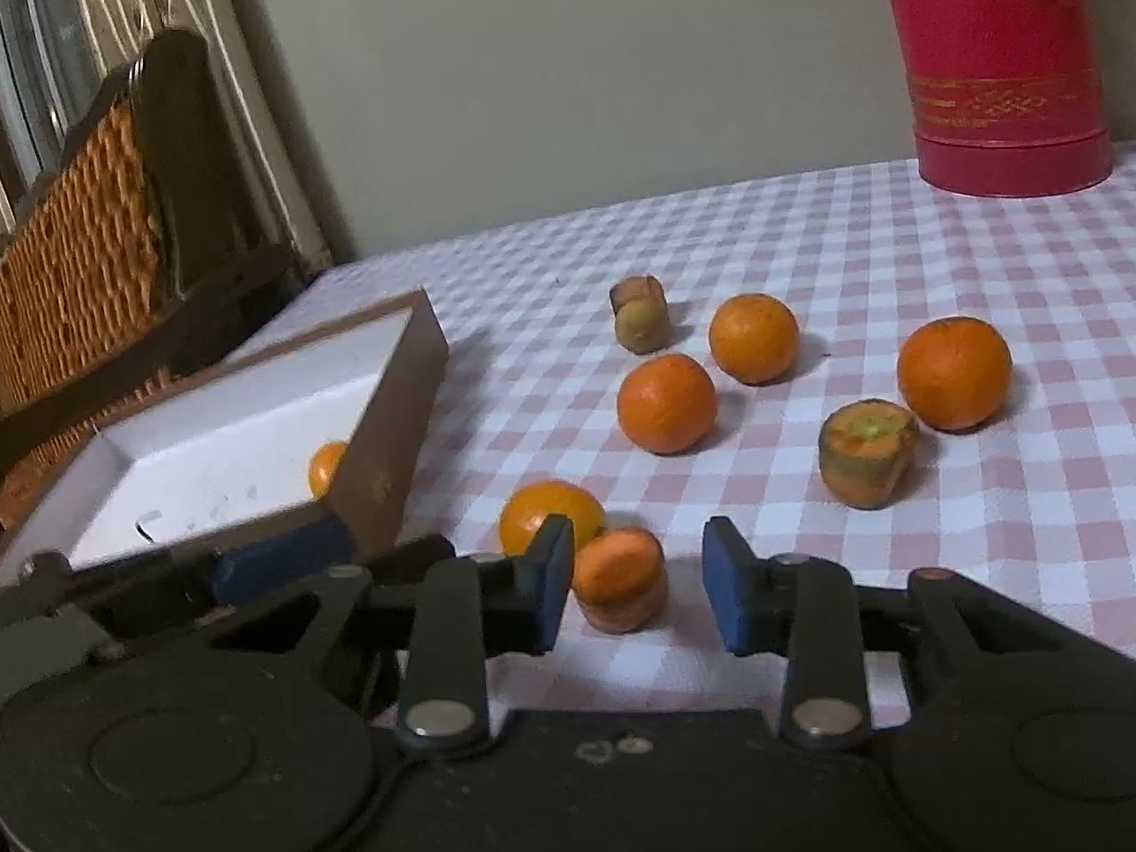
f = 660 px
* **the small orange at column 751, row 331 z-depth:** 25.9 centimeters
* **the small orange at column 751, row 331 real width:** 3.7 centimeters
